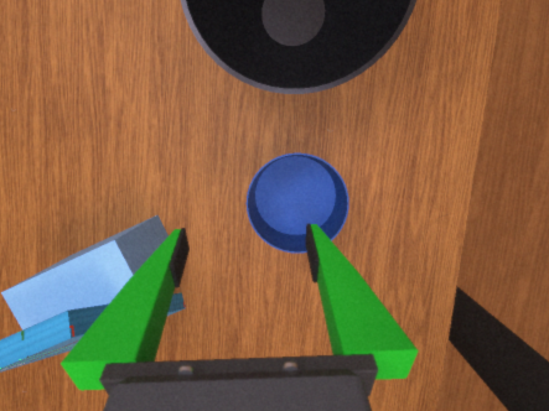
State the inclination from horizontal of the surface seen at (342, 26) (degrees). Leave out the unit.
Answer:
51
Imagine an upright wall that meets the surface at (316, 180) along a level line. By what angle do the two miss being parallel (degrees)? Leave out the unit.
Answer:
90
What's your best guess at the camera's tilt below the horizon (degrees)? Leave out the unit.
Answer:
78
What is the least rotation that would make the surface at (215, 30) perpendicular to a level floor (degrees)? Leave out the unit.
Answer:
34
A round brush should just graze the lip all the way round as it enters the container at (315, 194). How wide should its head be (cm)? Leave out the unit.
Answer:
8
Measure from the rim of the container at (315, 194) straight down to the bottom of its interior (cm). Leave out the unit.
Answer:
4
